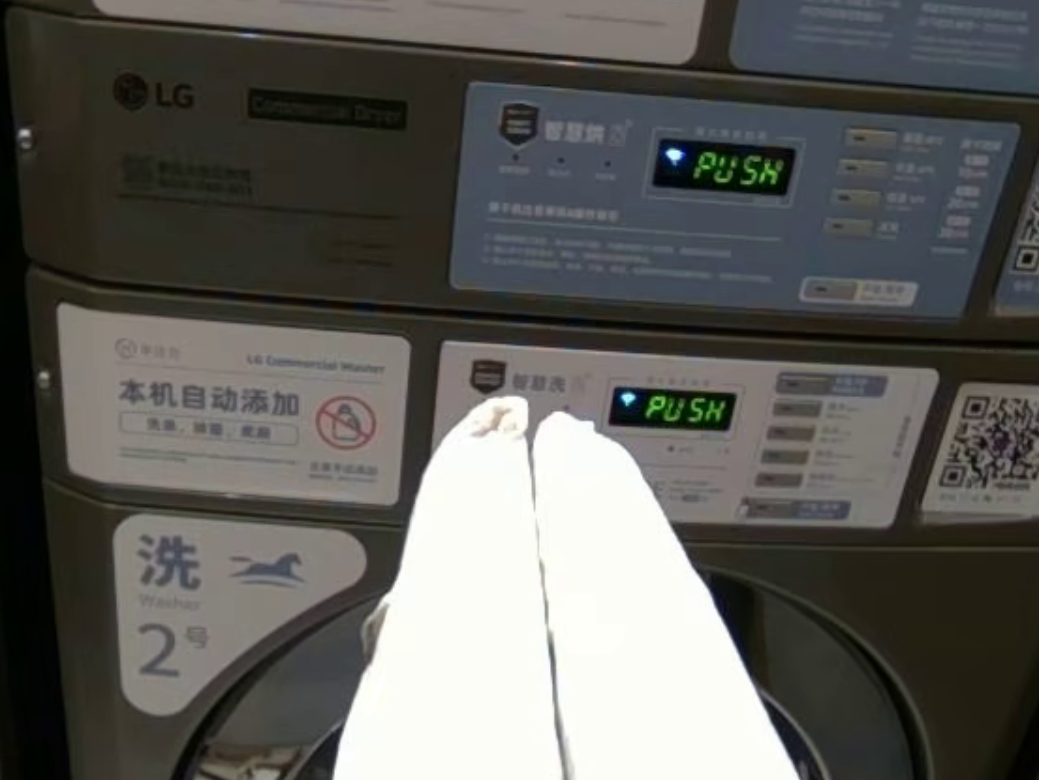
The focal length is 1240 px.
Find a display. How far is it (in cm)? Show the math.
Pixel: (728, 168)
Opposite edges: (655, 161), (792, 173)
Size in pixels = sqrt((792 - 655)^2 + (173 - 161)^2) = 138 px
Actual size ≈ 6.8 cm
Distance from the camera = focal length * actual size / size in pixels = 1240 * 6.8 / 138 = 61.1 cm
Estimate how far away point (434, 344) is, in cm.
64.3
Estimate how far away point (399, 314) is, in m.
0.634
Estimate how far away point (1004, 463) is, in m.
0.703
